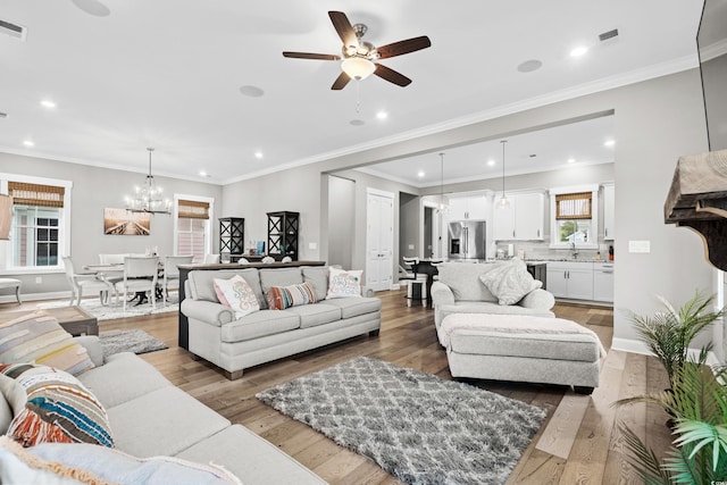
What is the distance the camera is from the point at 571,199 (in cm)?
693

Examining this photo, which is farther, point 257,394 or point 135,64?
point 135,64

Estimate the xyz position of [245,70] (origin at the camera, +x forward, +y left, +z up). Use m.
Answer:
(3.50, 1.22, 1.79)

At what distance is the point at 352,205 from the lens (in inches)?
305

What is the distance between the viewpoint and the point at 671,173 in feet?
10.8

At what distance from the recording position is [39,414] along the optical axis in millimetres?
755

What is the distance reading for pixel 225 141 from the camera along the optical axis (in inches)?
231

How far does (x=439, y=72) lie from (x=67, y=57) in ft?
12.0

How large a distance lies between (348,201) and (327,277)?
3759mm

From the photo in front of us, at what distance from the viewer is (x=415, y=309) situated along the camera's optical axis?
593cm

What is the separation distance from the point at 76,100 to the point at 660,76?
6600 millimetres

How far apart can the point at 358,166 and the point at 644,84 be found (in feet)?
13.2

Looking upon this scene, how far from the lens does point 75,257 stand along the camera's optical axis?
271 inches

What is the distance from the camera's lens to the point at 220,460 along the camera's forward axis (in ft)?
3.47

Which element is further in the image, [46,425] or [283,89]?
[283,89]

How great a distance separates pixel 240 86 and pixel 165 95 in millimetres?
1009

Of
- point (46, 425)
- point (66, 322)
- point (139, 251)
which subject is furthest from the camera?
point (139, 251)

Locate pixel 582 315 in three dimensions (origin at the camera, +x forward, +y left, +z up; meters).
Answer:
(5.46, -3.55, -1.18)

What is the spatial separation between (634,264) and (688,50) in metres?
2.02

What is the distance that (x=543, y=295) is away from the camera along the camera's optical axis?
3.62 metres

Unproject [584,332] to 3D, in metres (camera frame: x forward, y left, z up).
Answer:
(2.55, -1.67, -0.68)

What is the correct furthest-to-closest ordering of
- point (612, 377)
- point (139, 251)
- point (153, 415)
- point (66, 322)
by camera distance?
1. point (139, 251)
2. point (612, 377)
3. point (66, 322)
4. point (153, 415)

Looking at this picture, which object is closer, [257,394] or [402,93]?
[257,394]
